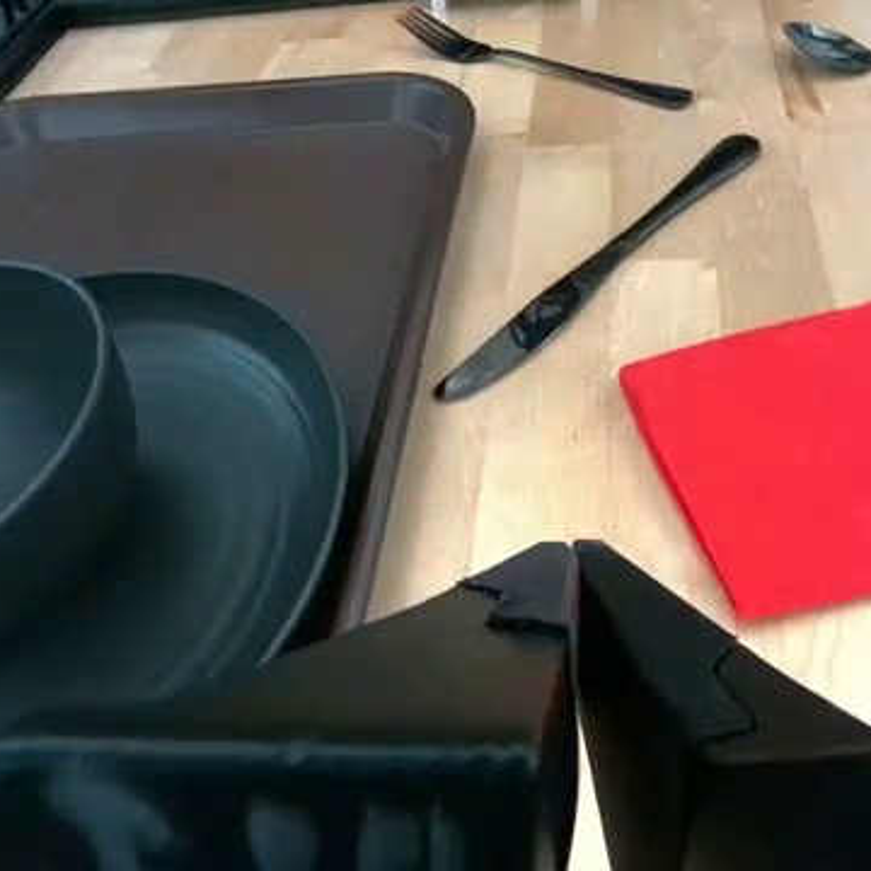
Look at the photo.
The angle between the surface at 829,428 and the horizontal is 2°.
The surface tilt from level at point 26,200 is 1°.
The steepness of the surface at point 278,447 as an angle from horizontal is 15°.
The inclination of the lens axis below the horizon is 50°.
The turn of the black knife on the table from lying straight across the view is 45°.
